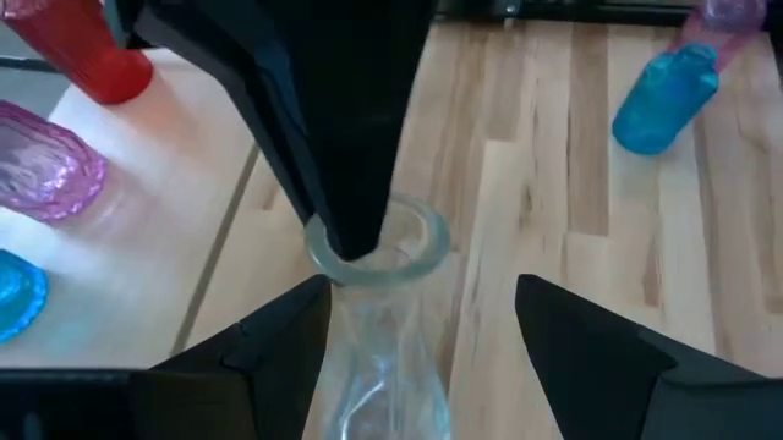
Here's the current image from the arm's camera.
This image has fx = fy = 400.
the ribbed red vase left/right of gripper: Left.
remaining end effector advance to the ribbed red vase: 210 millimetres.
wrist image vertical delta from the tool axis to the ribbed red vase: 92 millimetres up.
